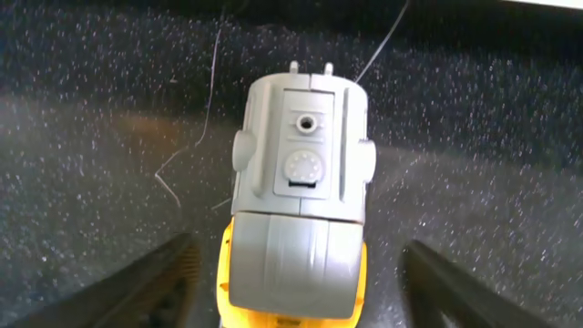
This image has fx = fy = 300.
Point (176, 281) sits 7.2 centimeters from the camera.
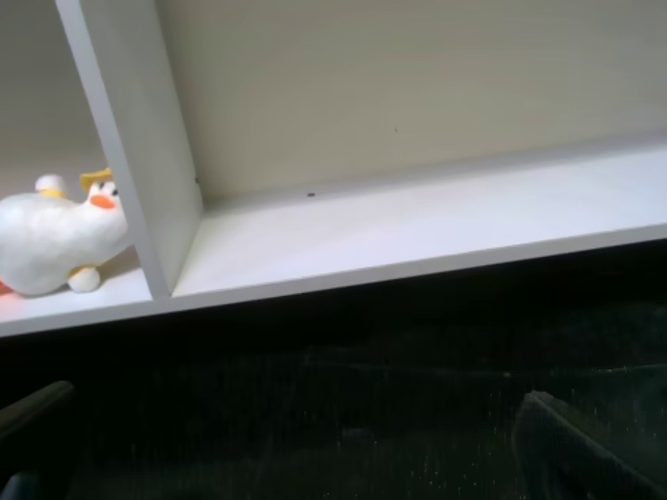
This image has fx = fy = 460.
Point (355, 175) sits 49.0 centimeters from the camera.
